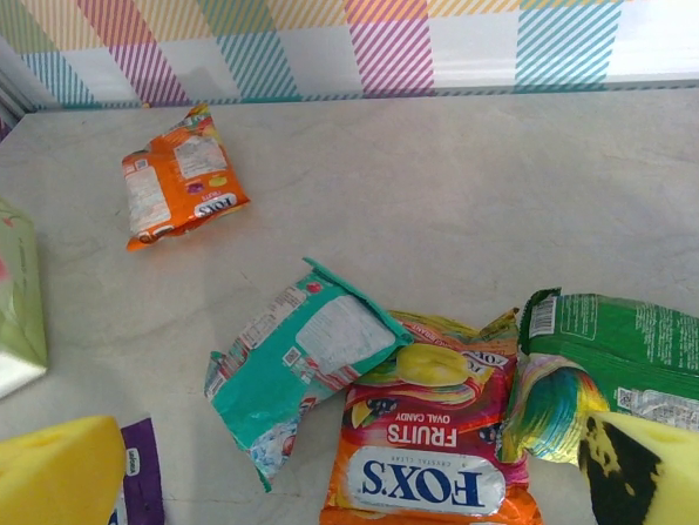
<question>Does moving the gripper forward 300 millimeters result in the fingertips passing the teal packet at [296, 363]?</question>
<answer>yes</answer>
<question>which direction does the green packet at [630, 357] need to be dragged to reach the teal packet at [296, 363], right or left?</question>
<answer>left</answer>
